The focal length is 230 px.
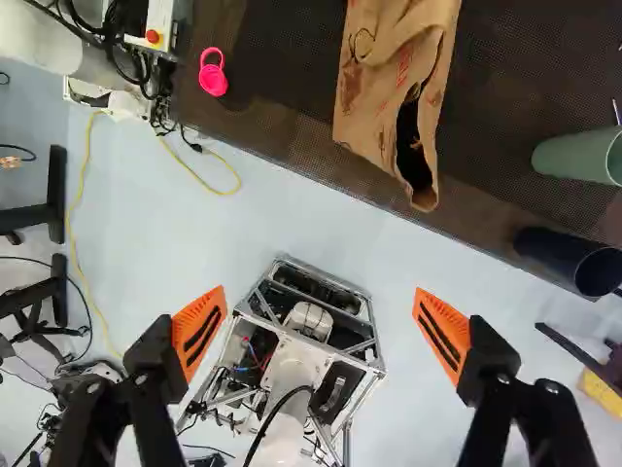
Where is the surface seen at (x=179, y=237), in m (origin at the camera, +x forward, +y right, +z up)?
(1.322, -0.805, 0.028)

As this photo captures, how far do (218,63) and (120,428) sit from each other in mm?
588

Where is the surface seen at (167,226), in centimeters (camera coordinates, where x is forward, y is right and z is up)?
(130.7, -86.3, 9.4)

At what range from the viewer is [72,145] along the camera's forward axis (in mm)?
1218

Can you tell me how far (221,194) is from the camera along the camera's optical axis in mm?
1222

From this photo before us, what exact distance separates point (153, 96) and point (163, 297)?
3.915 feet

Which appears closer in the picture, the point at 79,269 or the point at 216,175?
the point at 216,175

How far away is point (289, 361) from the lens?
0.765m

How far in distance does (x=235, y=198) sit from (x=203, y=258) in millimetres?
414

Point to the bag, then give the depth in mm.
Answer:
[389, 108], 199 mm

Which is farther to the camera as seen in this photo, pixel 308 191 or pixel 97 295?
pixel 97 295

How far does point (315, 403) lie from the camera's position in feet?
2.811

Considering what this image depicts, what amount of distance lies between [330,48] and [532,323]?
1625 mm

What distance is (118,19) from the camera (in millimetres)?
564

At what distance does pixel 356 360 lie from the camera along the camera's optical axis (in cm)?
78.0

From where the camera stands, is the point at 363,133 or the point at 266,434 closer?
the point at 363,133

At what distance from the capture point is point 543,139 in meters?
0.454

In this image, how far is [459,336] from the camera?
0.412 ft
